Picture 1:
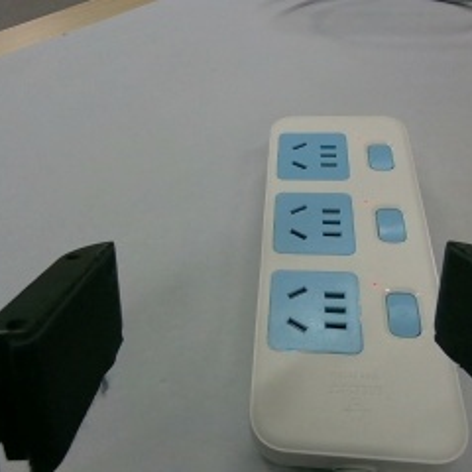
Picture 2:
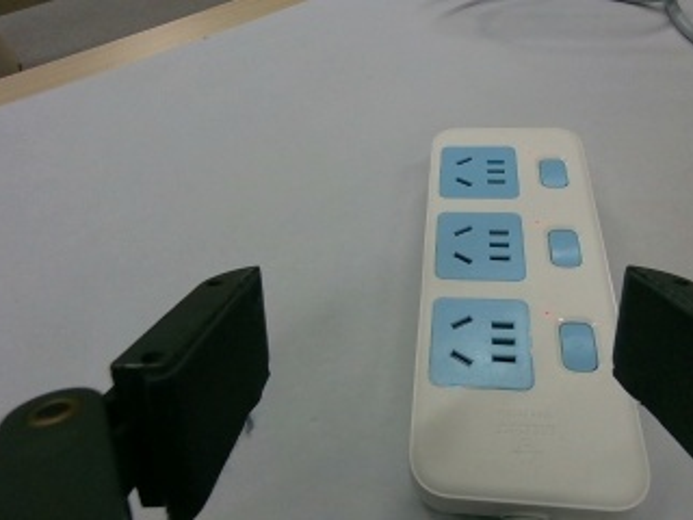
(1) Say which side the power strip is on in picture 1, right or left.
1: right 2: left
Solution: 1
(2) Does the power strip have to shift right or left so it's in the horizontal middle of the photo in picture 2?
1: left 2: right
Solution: 1
